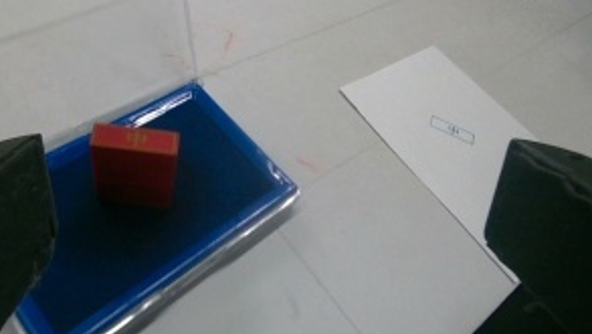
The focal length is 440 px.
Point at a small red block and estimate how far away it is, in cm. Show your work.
Pixel: (136, 162)
Edges: (94, 161), (176, 171)
Size in the image = √((176 - 94)² + (171 - 161)²) = 83 px
Actual size ≈ 3.2 cm
Distance = focal length × actual size / size in the image = 440 × 3.2 / 83 = 17.0 cm
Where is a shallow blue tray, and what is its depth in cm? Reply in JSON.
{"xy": [217, 215], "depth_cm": 20.3}
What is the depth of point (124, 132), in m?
0.164
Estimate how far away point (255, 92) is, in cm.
26.8
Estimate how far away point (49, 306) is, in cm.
16.9
